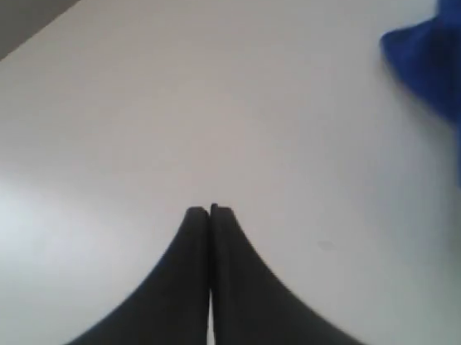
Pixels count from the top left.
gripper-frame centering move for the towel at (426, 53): 13.6 cm to the right, 2.6 cm up.
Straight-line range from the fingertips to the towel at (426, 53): 20.6 cm.
